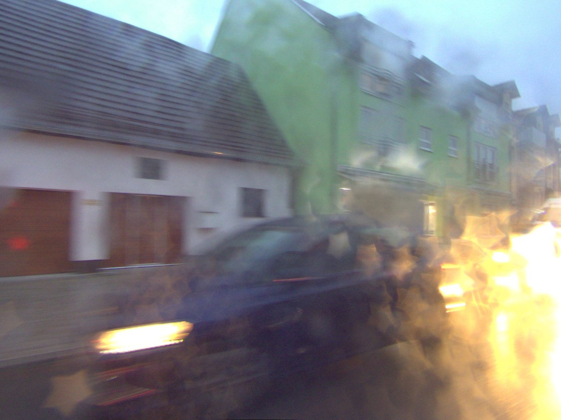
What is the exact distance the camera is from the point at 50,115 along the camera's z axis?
8237 millimetres

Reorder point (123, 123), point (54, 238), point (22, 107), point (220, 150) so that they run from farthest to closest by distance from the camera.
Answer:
point (220, 150) > point (123, 123) > point (54, 238) > point (22, 107)

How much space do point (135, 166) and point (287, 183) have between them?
5.95 meters

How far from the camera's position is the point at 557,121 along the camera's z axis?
32.5 m

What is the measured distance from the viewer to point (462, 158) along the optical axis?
19.4 meters

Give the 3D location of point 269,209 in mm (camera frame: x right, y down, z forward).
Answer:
(-428, -11, 12794)

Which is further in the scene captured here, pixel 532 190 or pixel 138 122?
pixel 532 190

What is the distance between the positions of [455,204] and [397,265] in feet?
61.4

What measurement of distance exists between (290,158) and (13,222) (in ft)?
29.0

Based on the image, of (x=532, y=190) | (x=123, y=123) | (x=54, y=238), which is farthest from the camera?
(x=532, y=190)

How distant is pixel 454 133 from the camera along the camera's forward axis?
1899 cm

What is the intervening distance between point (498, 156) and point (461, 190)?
5691 mm

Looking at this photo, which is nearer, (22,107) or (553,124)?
(22,107)

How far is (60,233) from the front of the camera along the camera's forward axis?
8720 mm

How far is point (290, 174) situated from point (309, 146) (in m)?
1.31

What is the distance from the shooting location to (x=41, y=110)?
8.23 metres

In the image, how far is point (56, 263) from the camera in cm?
865

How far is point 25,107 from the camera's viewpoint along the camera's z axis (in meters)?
7.96

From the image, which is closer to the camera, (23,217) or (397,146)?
(23,217)

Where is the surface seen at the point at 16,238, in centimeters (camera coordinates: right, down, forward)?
(-646, 68, 814)

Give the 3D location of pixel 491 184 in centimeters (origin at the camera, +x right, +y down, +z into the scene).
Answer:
(1255, -147, 2131)

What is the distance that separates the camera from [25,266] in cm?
823

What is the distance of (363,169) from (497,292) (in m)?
7.09
